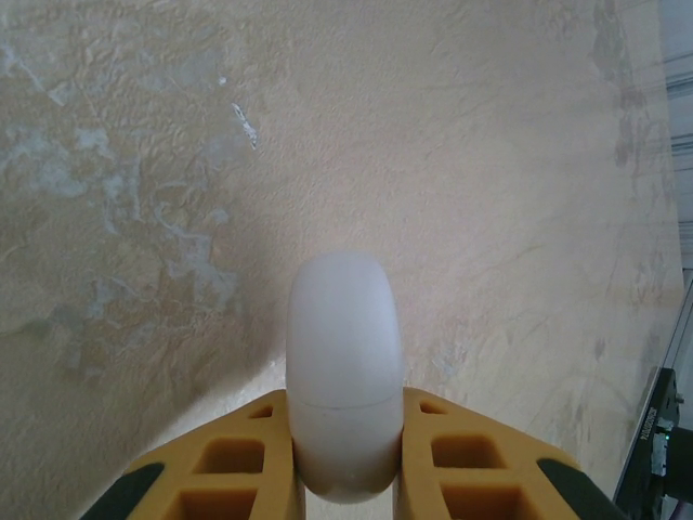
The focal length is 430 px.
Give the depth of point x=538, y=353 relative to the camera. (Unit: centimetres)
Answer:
approximately 24.1 centimeters
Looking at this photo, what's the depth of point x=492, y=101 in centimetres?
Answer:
approximately 20.5 centimeters
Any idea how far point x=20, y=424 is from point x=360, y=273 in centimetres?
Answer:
approximately 7.1 centimeters
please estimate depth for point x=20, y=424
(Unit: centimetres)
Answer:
approximately 8.1 centimeters
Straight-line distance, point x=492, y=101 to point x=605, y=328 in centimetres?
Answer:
approximately 21.9 centimeters
